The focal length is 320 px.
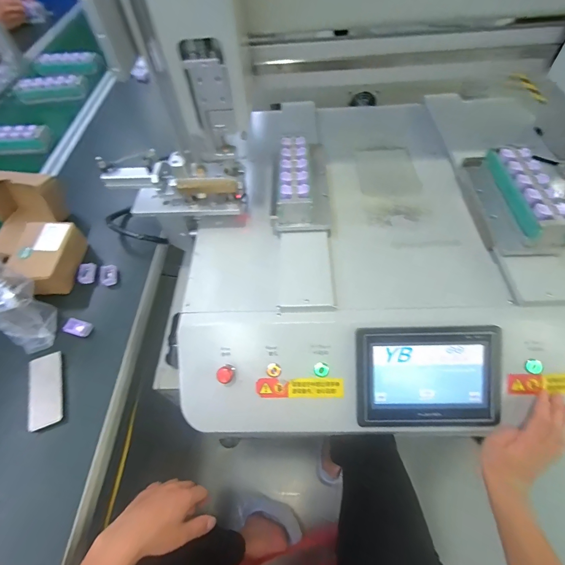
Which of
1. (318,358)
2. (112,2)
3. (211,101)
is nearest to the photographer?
(112,2)

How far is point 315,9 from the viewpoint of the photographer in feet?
1.410

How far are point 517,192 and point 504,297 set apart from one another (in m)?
0.162

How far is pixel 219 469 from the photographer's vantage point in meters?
1.089

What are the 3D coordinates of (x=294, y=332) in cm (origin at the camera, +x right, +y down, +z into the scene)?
(1.8, 7.4, 47.7)

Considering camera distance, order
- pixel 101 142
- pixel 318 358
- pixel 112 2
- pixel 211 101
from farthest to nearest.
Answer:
pixel 101 142 → pixel 318 358 → pixel 211 101 → pixel 112 2

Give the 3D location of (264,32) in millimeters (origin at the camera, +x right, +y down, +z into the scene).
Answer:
(-25, -343, 441)

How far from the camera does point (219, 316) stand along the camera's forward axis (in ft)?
1.568

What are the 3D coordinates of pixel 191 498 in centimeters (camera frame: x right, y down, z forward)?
(-12.4, 29.5, 43.9)

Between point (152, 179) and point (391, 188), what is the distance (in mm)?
426

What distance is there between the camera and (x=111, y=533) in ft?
1.202

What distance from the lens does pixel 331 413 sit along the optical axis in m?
0.475

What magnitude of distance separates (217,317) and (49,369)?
0.870 feet

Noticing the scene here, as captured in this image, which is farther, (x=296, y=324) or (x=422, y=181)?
(x=422, y=181)

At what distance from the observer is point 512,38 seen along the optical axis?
45.3 cm

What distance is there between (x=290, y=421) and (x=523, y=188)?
19.50 inches

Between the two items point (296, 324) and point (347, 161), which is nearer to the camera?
point (296, 324)

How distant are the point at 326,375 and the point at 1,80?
124.2cm

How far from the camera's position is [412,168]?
2.077 ft

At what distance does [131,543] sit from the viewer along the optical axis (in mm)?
361

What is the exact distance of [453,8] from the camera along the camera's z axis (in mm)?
412

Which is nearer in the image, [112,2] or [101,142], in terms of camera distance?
[112,2]

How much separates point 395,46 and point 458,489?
975 millimetres
